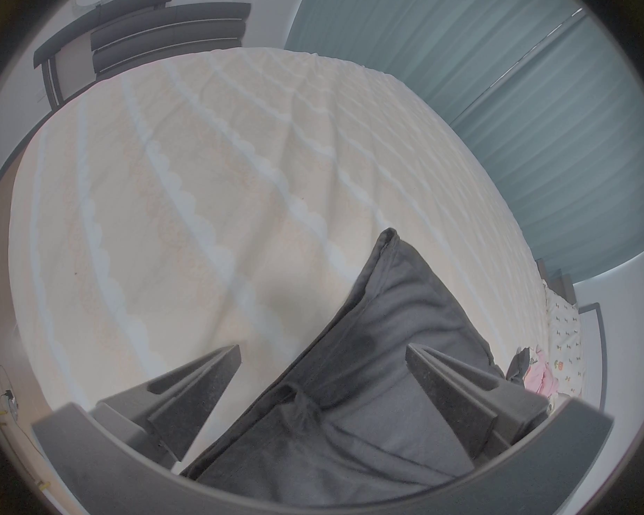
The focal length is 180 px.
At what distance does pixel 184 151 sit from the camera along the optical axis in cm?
13.0

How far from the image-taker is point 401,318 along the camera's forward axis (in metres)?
0.15

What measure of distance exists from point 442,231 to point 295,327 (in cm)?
24.7

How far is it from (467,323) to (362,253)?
180mm

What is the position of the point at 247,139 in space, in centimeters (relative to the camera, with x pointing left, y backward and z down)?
(7.8, -16.0, -12.2)

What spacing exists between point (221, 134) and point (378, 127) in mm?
275

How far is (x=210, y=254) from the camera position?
114 millimetres

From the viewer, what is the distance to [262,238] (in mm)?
132

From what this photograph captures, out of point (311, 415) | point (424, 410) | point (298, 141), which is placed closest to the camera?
point (311, 415)

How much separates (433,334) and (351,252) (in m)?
0.12

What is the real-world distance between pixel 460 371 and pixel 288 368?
10.0cm

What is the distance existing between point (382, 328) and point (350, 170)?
0.17 m

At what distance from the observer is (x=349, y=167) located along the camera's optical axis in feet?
0.66

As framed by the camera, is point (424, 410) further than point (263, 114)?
No

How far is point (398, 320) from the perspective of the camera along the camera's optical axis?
0.490ft

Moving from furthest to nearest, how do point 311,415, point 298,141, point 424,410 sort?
point 298,141 > point 424,410 > point 311,415

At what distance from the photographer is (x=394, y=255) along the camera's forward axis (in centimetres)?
16.7

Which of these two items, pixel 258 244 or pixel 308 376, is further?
pixel 258 244

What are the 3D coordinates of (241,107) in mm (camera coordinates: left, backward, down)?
(101, -178, -191)

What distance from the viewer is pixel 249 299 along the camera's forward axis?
115 mm

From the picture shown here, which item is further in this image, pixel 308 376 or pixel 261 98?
pixel 261 98

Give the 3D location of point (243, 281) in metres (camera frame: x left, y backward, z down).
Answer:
(0.054, -0.117, 0.016)

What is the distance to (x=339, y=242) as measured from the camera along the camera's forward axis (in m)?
0.16
